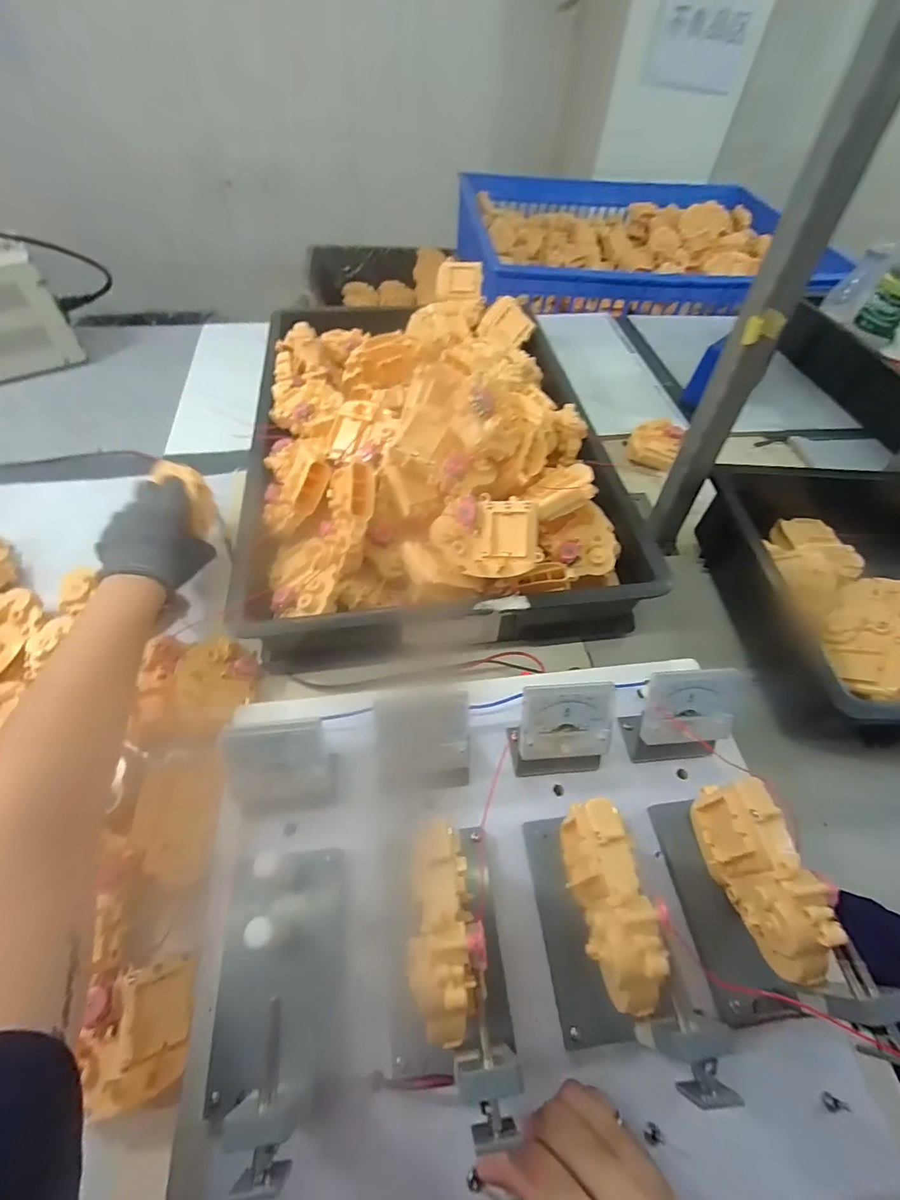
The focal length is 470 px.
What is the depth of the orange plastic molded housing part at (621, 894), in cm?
26.1
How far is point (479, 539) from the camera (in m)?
0.418
